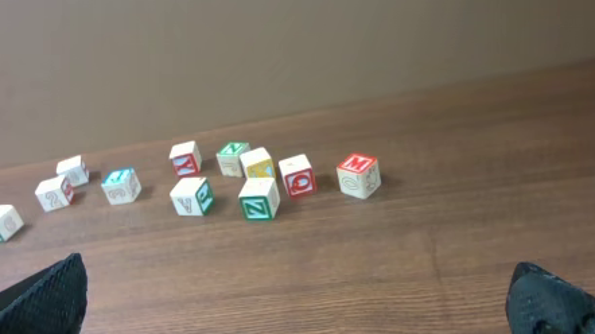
I'm about to grab the pale wooden cube at (120, 185). How wide is it?

About 3.8 centimeters

I want to know how far the numbered block at (0, 222) is from the camera.

About 47.6 centimeters

